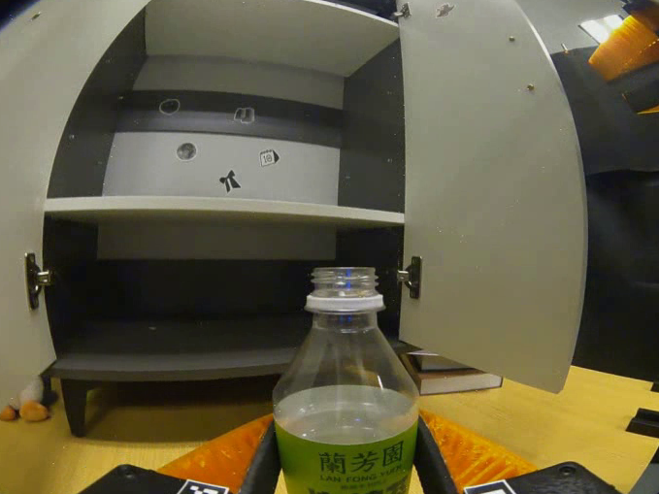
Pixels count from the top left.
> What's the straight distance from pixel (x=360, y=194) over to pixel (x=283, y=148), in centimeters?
The distance is about 20.8 cm.
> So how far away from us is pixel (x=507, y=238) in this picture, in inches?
The depth is 11.1 in.
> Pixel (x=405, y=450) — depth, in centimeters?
I'd say 9.4 cm.
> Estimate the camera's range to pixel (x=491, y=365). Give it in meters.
About 0.280 m.
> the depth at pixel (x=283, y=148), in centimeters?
63.2 cm, roughly.
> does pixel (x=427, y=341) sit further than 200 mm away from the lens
yes
